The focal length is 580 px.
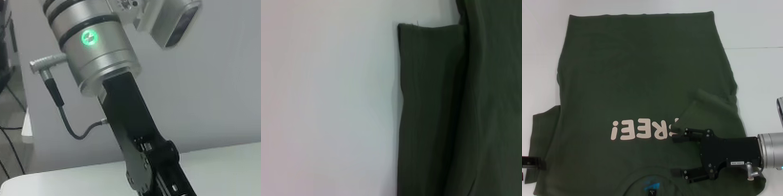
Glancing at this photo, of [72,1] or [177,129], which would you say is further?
[177,129]

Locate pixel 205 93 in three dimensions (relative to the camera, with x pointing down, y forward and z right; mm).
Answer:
(-7, 823, 108)

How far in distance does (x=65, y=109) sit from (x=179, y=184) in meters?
0.410

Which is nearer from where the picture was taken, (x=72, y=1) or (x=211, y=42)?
(x=72, y=1)

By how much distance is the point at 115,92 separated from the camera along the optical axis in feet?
1.497

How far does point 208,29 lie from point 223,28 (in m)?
0.020

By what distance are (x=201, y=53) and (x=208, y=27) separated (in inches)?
1.49

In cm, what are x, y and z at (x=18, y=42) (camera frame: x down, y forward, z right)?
(-7.3, 79.0, -14.8)

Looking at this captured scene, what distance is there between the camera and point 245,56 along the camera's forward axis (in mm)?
814

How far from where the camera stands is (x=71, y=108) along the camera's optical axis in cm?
81.4

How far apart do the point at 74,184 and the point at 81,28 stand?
30.9 cm

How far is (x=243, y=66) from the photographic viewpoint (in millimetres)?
816

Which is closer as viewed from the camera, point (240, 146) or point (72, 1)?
point (72, 1)

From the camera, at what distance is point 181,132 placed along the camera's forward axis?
2.738ft

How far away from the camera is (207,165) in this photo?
0.743 m

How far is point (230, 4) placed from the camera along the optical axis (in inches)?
31.26

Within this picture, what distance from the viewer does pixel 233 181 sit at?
0.675 m

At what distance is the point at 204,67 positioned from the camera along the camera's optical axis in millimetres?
813

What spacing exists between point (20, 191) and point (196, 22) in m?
0.323

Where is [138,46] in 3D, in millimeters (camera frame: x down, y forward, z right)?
(-71, 800, 11)

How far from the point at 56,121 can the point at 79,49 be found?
0.365 meters
